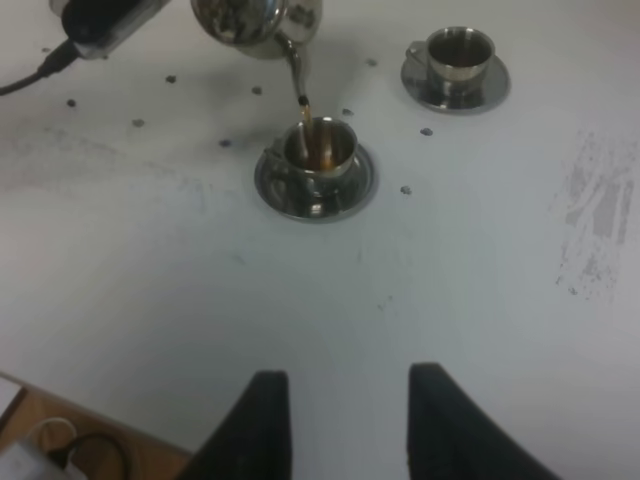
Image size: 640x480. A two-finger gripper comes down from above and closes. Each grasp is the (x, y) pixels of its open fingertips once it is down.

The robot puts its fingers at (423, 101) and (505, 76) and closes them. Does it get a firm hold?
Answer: Yes

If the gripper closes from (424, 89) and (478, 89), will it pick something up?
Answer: No

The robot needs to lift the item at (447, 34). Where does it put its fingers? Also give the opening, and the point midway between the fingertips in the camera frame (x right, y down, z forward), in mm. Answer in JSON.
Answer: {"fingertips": [[398, 72], [501, 76]], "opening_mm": 89, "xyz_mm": [116, -150, 534]}

